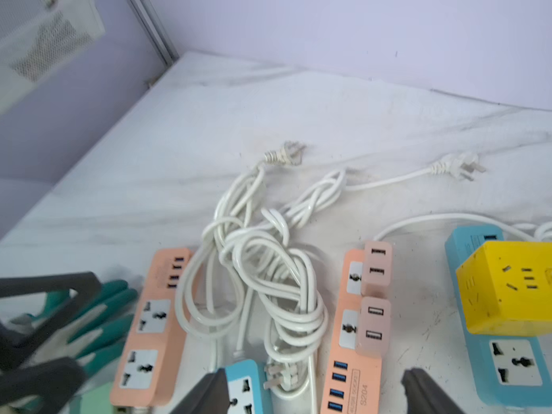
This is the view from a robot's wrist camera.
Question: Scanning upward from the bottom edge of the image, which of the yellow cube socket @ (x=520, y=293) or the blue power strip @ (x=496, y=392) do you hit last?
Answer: the yellow cube socket

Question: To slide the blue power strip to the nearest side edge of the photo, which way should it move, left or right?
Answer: right

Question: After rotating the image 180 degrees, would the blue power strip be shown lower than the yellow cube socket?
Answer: no

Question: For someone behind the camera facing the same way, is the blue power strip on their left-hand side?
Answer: no

